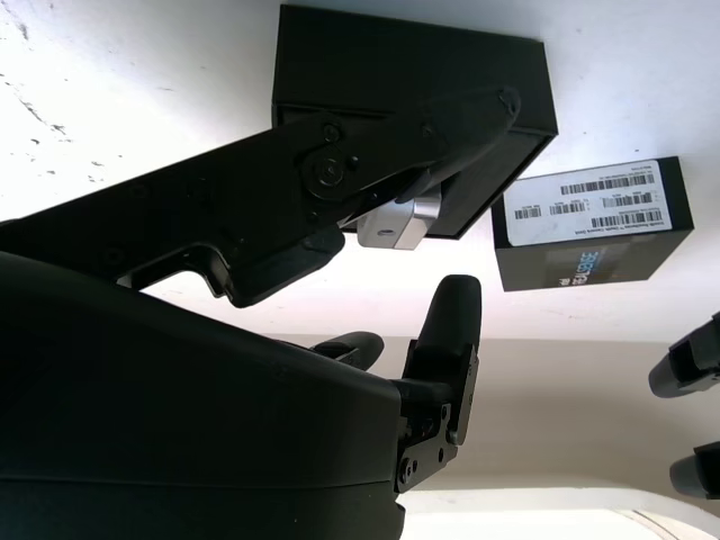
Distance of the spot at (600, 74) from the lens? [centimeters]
16.4 centimeters.
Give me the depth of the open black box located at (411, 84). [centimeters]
13.4 centimeters.
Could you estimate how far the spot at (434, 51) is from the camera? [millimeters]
139 millimeters.
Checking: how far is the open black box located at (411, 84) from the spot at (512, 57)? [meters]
0.038 meters.
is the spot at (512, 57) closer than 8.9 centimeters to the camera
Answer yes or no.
No.
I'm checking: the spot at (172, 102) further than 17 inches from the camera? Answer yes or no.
No.
